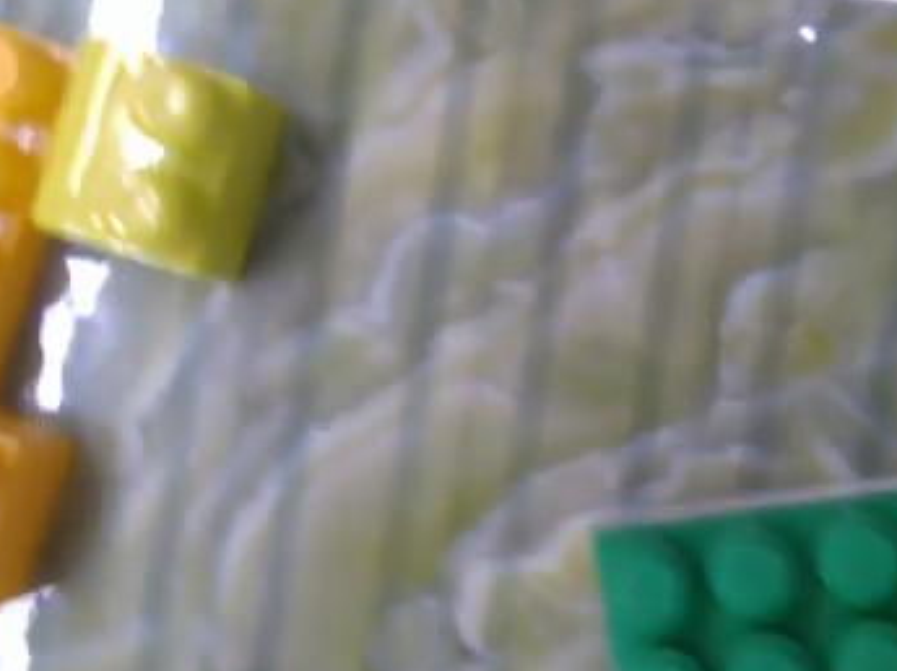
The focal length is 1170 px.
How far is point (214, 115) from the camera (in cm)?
35.5
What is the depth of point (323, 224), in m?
0.41
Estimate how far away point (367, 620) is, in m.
0.41
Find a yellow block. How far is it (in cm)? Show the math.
Location: (170, 131)
Edges: (130, 259), (188, 67)
Size in the image = √((188 - 130)² + (259 - 67)²) = 201 px
Real size ≈ 6.0 cm
Distance from the camera = focal length × real size / size in the image = 1170 × 6.0 / 201 = 34.9 cm
